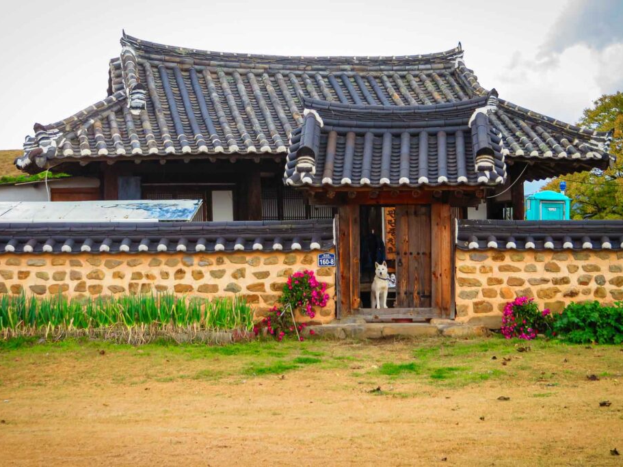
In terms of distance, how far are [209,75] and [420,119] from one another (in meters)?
6.16

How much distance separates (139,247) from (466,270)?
508cm

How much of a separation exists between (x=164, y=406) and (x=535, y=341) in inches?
231

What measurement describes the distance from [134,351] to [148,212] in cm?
307

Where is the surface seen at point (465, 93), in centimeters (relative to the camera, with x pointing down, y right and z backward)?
(-322, 354, -1654)

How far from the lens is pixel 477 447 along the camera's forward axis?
5749mm

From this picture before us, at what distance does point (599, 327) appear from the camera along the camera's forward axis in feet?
34.9

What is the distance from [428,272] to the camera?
11905 mm

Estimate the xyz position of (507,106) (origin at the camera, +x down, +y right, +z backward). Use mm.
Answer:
(-2751, 4244, -15571)

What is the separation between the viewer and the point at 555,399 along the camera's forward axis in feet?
24.2

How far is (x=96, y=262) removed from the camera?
36.0ft

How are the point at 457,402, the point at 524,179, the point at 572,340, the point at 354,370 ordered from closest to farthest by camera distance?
the point at 457,402 → the point at 354,370 → the point at 572,340 → the point at 524,179

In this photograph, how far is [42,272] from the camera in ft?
35.8

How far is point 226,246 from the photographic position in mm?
11111

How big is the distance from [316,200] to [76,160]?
14.6ft

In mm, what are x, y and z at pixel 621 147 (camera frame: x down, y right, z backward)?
(-3631, 13081, -30395)

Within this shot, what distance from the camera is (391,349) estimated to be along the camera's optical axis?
10.3 metres

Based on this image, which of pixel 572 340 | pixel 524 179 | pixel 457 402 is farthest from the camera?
pixel 524 179

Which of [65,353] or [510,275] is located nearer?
[65,353]

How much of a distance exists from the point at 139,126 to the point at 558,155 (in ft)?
26.4

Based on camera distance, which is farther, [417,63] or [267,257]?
[417,63]

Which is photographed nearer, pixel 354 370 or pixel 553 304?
pixel 354 370

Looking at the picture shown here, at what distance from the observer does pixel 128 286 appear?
1098 cm
